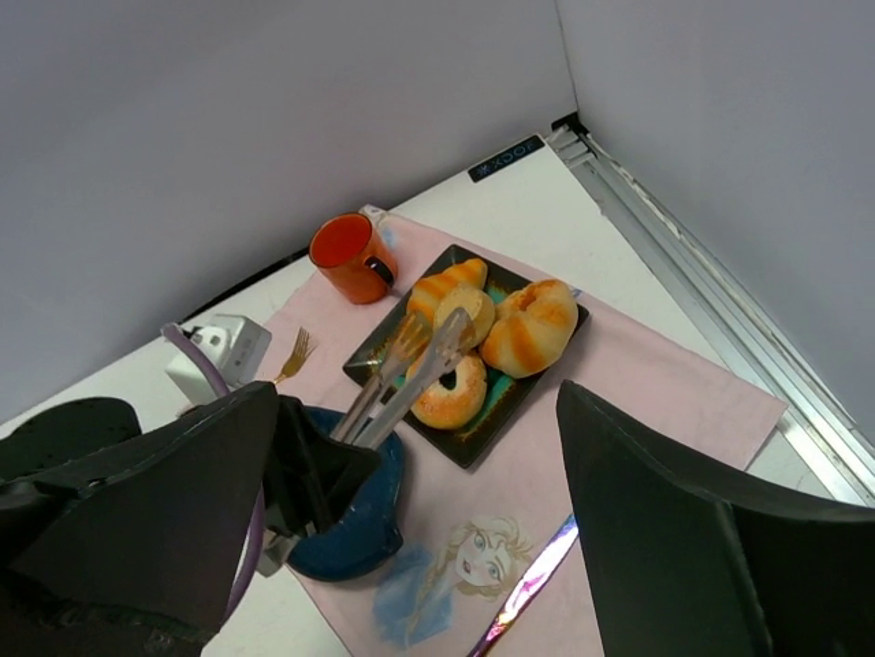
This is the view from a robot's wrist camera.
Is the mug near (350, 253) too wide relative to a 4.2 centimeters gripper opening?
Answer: yep
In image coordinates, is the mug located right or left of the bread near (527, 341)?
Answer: left
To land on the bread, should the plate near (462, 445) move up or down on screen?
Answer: up
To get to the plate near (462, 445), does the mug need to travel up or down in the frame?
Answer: down
